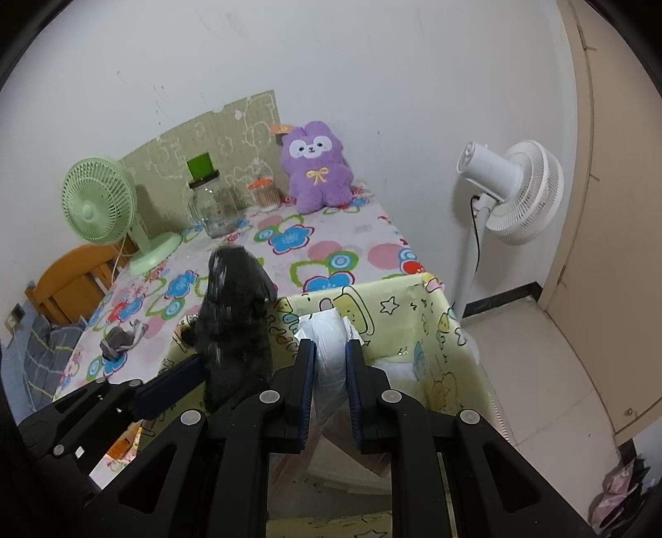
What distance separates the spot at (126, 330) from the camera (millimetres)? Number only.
346
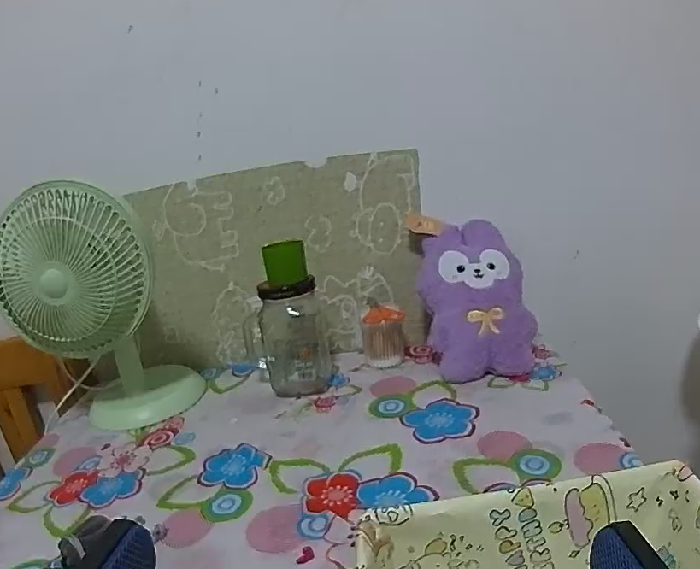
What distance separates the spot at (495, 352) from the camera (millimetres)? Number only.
610
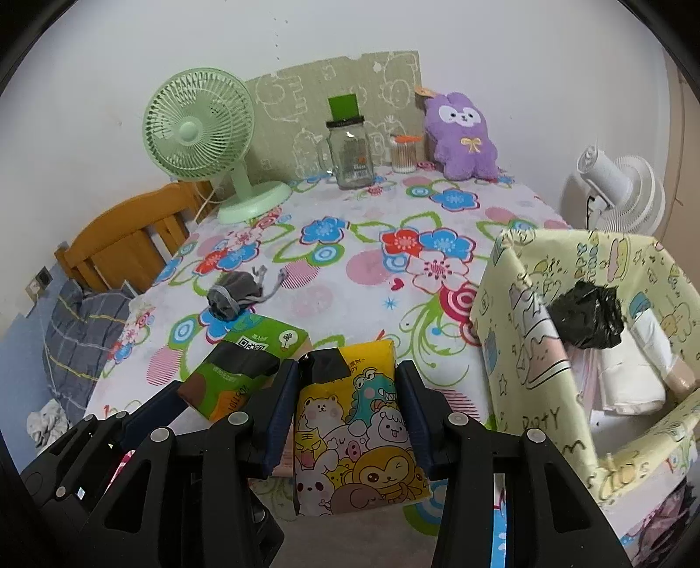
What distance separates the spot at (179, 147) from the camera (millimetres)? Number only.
329
